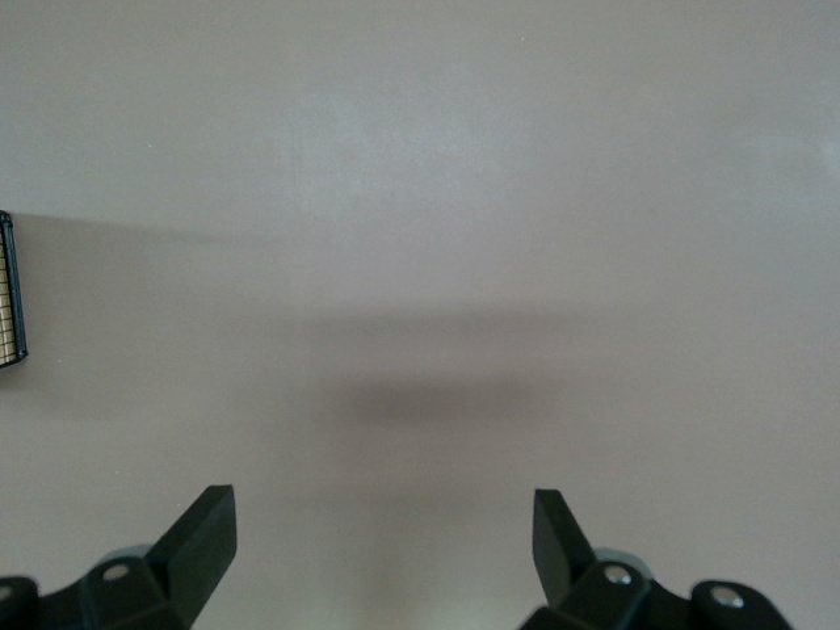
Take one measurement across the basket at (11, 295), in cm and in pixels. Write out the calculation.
Physical span ≈ 13.7 cm
Edges: (13, 234), (13, 364)
Span in pixels = 364 - 234 = 130 px
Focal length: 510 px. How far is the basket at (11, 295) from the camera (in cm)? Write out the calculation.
Distance from the camera = focal length * physical span / span in pixels = 510 * 13.7 / 130 = 53.7 cm
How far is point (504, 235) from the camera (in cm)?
53.9
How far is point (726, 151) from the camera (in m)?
0.529
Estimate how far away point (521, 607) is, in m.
0.620
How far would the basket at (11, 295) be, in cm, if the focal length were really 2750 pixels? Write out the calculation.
Distance from the camera = focal length * physical span / span in pixels = 2750 * 13.7 / 130 = 289.8 cm
